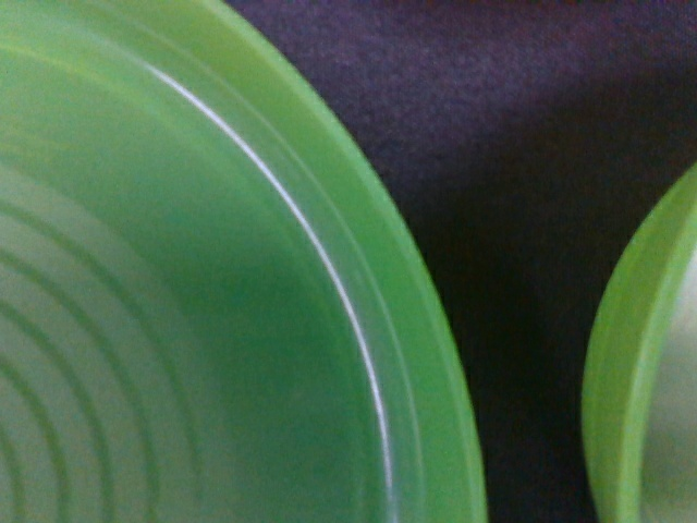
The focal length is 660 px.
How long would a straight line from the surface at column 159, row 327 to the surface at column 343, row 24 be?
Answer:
Around 0.057 meters, point to point.
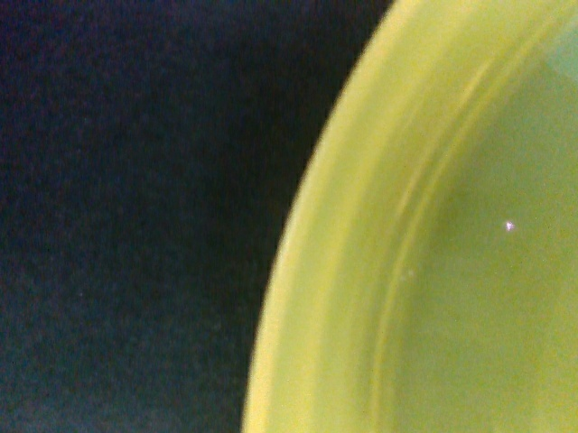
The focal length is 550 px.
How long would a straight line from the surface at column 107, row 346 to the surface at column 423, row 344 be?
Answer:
Around 0.043 meters, point to point.
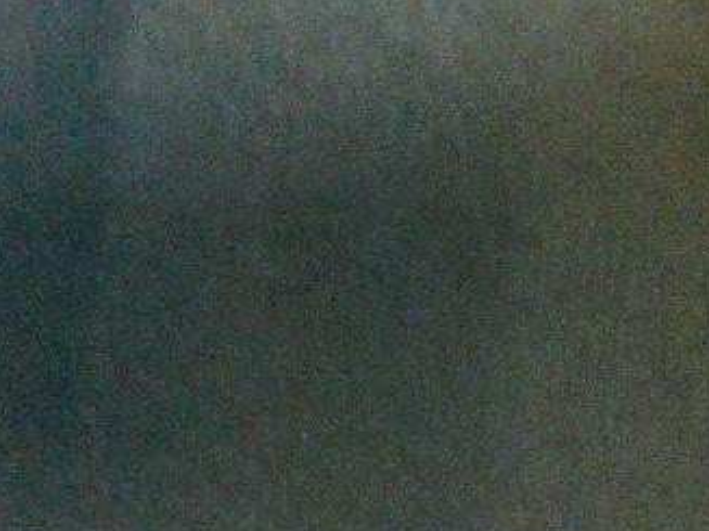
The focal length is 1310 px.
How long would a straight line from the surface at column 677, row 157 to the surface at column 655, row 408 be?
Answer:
Around 0.025 meters, point to point.
